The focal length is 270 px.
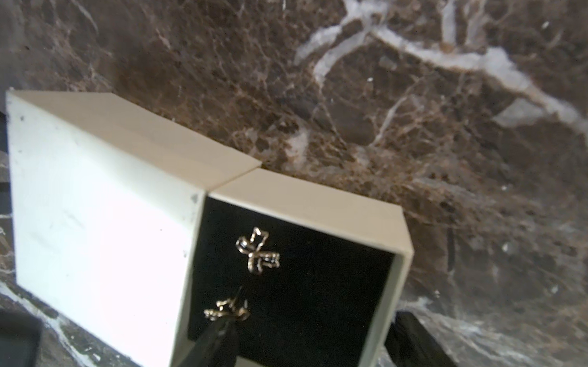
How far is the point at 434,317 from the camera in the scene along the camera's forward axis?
106 mm

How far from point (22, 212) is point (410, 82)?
15.0 cm

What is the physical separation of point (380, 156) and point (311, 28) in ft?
0.16

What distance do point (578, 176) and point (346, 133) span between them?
0.08 m

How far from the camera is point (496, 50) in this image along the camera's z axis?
7.7 cm

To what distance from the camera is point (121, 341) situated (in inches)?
4.30

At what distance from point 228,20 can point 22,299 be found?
227mm

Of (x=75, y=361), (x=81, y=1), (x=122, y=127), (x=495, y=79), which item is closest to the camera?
(x=495, y=79)

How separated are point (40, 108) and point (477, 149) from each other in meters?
0.14

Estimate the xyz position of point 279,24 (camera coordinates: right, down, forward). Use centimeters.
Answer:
(-0.5, -5.4, 9.6)

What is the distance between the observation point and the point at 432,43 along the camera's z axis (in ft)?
0.27

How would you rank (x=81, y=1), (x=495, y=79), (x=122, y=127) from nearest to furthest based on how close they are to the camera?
1. (x=495, y=79)
2. (x=122, y=127)
3. (x=81, y=1)

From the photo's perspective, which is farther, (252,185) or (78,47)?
(78,47)

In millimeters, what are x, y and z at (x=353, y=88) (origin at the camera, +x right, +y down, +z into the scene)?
(22, -32, 94)

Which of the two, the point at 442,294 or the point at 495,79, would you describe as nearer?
the point at 495,79

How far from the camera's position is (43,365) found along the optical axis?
0.21m

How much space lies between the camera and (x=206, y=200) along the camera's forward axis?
0.268 feet

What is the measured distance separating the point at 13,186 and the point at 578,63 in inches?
7.61

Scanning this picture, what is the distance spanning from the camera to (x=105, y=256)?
9.9 cm

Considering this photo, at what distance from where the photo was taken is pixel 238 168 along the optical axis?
99mm

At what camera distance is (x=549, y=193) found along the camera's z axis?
0.269ft

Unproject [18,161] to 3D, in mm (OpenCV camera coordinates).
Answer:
(-97, -7, 102)

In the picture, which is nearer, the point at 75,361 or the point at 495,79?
the point at 495,79
